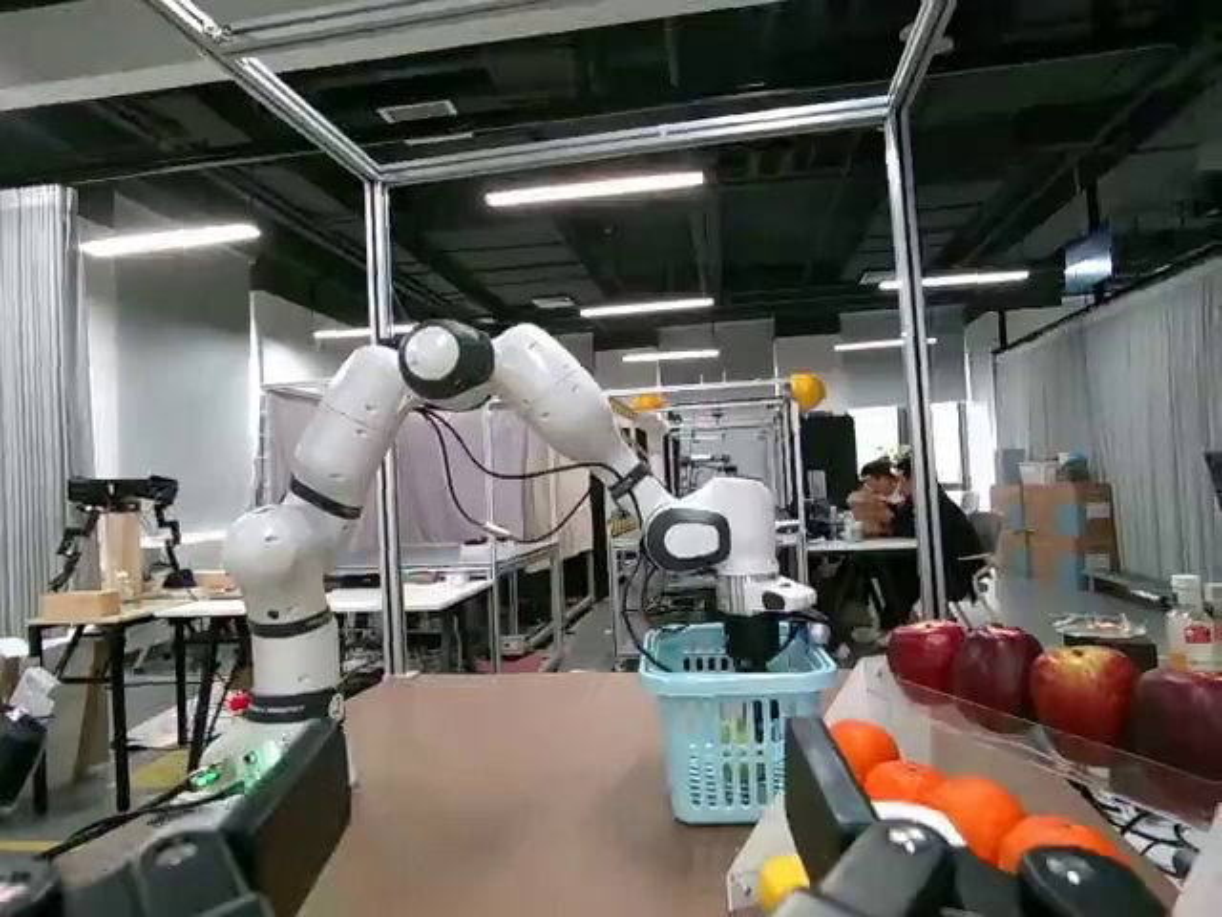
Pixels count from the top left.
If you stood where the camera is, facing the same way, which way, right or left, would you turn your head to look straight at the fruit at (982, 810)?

right

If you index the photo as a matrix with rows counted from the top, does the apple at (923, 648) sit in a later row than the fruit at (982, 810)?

no

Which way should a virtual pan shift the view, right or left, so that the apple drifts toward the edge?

left

